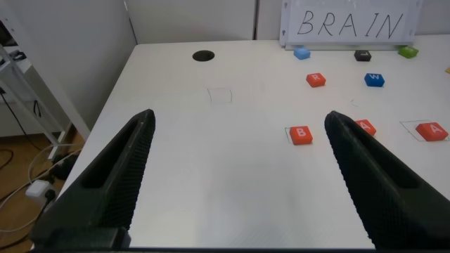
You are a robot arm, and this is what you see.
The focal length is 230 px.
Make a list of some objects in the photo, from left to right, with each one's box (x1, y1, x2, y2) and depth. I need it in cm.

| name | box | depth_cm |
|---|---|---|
| white power adapter | [25, 180, 58, 209] | 95.8 |
| whiteboard | [280, 0, 423, 46] | 58.6 |
| red letter block | [290, 126, 313, 145] | 38.1 |
| light blue block | [294, 48, 311, 60] | 56.7 |
| red letter block | [307, 73, 326, 87] | 48.7 |
| black letter block | [354, 50, 371, 62] | 55.3 |
| red letter block | [356, 119, 376, 136] | 39.4 |
| light blue block | [364, 73, 385, 87] | 48.5 |
| green block | [398, 46, 419, 58] | 56.2 |
| red letter block | [416, 122, 449, 141] | 37.8 |

